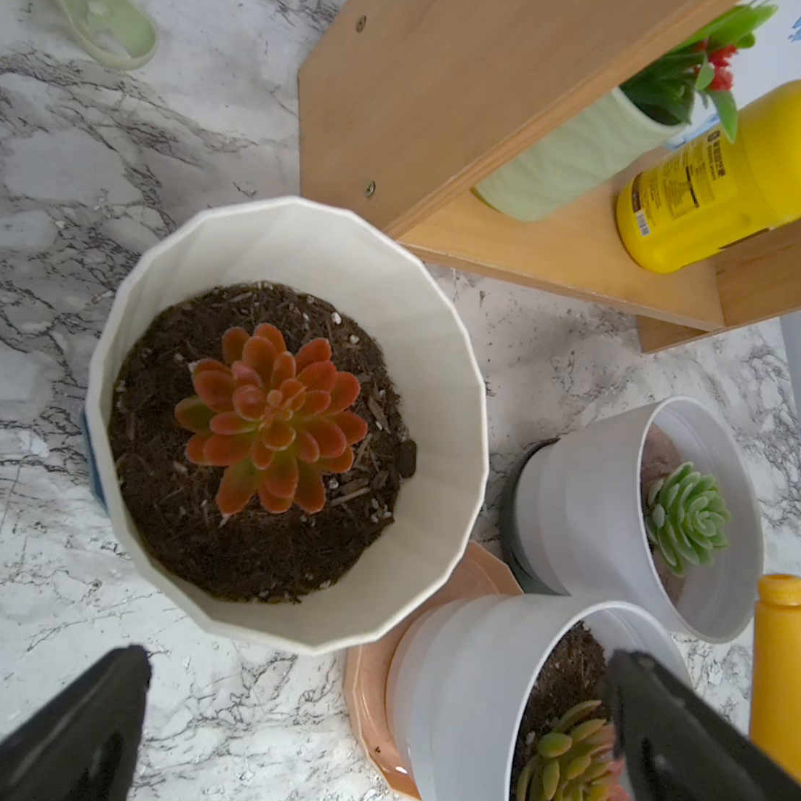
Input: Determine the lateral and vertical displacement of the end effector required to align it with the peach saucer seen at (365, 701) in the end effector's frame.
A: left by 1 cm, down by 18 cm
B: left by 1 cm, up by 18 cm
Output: A: left by 1 cm, down by 18 cm
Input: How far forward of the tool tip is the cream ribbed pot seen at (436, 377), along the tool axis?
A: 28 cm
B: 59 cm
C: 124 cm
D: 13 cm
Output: D: 13 cm
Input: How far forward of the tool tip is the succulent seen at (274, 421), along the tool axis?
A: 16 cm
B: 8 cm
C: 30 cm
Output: B: 8 cm
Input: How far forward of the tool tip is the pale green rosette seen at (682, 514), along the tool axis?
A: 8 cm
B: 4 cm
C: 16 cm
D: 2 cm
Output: C: 16 cm
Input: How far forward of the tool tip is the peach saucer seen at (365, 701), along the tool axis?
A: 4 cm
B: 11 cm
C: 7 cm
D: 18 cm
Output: B: 11 cm
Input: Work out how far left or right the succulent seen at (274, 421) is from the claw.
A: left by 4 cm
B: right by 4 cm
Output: A: left by 4 cm
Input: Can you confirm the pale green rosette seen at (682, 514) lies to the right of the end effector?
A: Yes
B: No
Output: A: Yes
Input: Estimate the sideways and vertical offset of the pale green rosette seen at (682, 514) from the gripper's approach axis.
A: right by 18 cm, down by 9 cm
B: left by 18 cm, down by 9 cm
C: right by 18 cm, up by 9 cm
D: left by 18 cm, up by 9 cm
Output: A: right by 18 cm, down by 9 cm
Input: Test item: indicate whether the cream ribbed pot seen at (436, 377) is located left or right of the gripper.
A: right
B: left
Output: A: right
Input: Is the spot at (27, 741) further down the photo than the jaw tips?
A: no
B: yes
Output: B: yes
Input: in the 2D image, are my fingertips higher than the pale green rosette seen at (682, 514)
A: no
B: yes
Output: A: no
